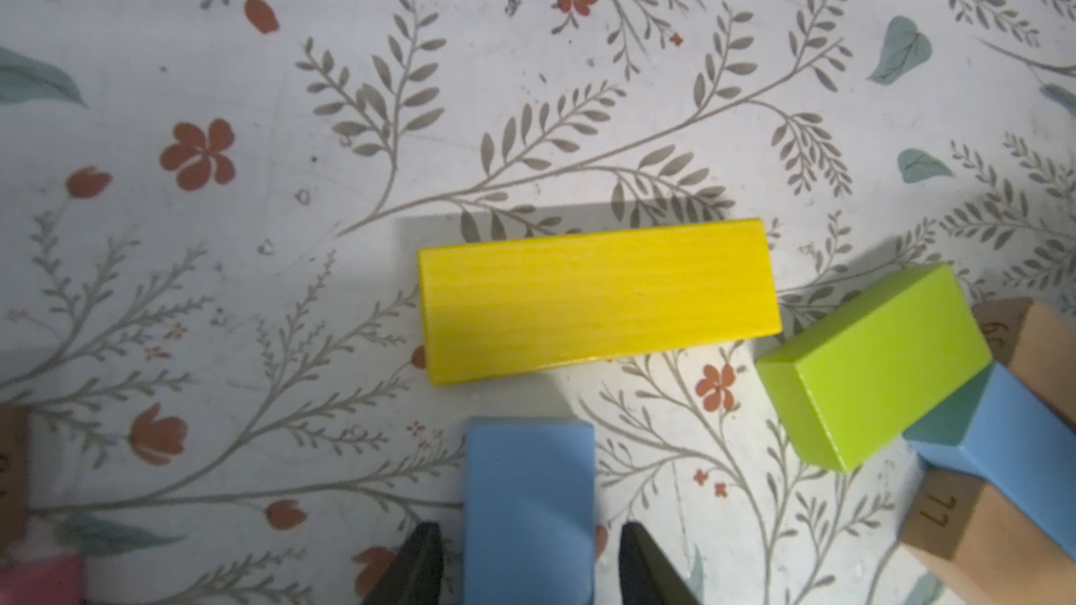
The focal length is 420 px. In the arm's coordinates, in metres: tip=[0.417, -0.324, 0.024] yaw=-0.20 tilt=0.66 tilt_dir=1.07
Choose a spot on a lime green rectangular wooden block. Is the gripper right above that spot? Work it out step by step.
Lime green rectangular wooden block: pixel (873, 366)
Where the gripper would land: (527, 541)
Gap right in the picture ≈ 0.092 m
Gap up in the picture ≈ 0.037 m
Picture right, in the arm's axes = (cos(yaw), sin(yaw)) = (cos(-0.20), sin(-0.20)) = (0.980, -0.199)
Picture up, in the arm's axes = (-sin(yaw), cos(yaw)) = (0.199, 0.980)
Move = gap right · picture right + gap up · picture up = 0.092 · (0.980, -0.199) + 0.037 · (0.199, 0.980) = (0.098, 0.018) m
Goal = tip + move = (0.417, -0.324) + (0.098, 0.018) = (0.515, -0.306) m
Distance to move = √(0.098² + 0.018²) = 0.100 m
Lined up (within 0.02 m)? 0.100 ≥ 0.02, so no
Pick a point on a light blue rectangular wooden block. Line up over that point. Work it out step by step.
Light blue rectangular wooden block: pixel (529, 482)
Where the gripper would land: (527, 541)
Gap right in the picture ≈ -0.001 m
Gap up in the picture ≈ 0.014 m
Picture right, in the arm's axes = (cos(yaw), sin(yaw)) = (cos(-0.20), sin(-0.20)) = (0.980, -0.199)
Picture up, in the arm's axes = (-sin(yaw), cos(yaw)) = (0.199, 0.980)
Move = gap right · picture right + gap up · picture up = -0.001 · (0.980, -0.199) + 0.014 · (0.199, 0.980) = (0.002, 0.014) m
Goal = tip + move = (0.417, -0.324) + (0.002, 0.014) = (0.419, -0.310) m
Distance to move = √(0.002² + 0.014²) = 0.014 m
Lined up to begin with (within 0.02 m)? 0.014 < 0.02, so yes
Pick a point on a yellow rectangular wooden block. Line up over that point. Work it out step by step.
Yellow rectangular wooden block: pixel (598, 298)
Where the gripper would land: (527, 541)
Gap right in the picture ≈ 0.016 m
Gap up in the picture ≈ 0.052 m
Picture right, in the arm's axes = (cos(yaw), sin(yaw)) = (cos(-0.20), sin(-0.20)) = (0.980, -0.199)
Picture up, in the arm's axes = (-sin(yaw), cos(yaw)) = (0.199, 0.980)
Move = gap right · picture right + gap up · picture up = 0.016 · (0.980, -0.199) + 0.052 · (0.199, 0.980) = (0.026, 0.048) m
Goal = tip + move = (0.417, -0.324) + (0.026, 0.048) = (0.443, -0.276) m
Distance to move = √(0.026² + 0.048²) = 0.055 m
Lined up to begin with (within 0.02 m)? 0.055 ≥ 0.02, so no
